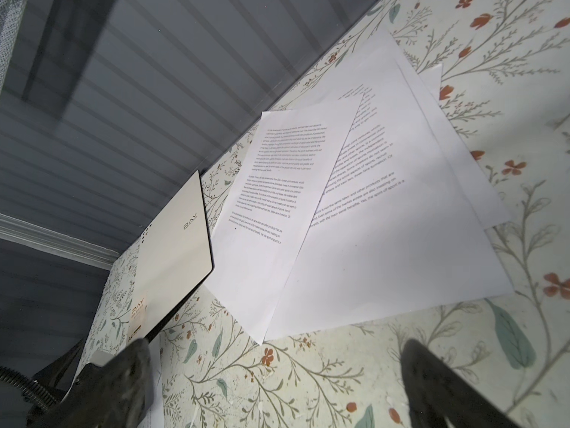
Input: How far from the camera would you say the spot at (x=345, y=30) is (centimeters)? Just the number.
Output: 43.4
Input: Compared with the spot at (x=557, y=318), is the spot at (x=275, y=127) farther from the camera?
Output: yes
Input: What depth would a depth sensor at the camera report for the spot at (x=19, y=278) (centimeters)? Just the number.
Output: 67.3
